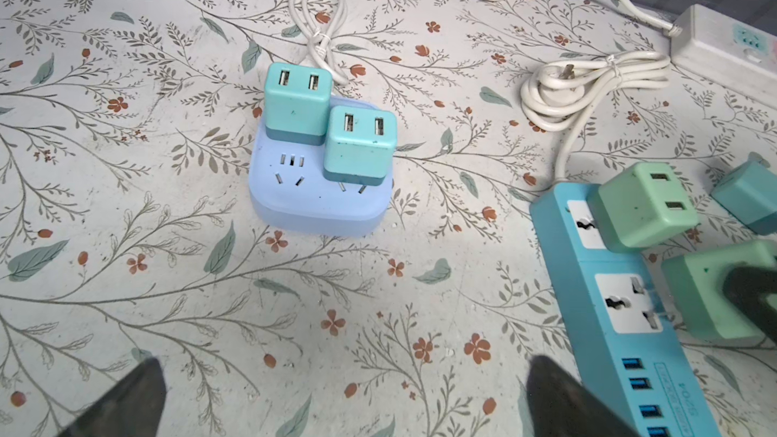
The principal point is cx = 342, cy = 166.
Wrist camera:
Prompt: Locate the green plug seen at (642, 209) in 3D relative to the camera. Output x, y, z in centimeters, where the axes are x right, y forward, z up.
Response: [17.9, 21.9, -2.2]

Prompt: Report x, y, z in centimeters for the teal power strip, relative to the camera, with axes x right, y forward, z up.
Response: [16.7, 20.9, -10.6]

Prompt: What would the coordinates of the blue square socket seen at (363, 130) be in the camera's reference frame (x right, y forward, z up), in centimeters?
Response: [1.1, 21.2, 2.1]

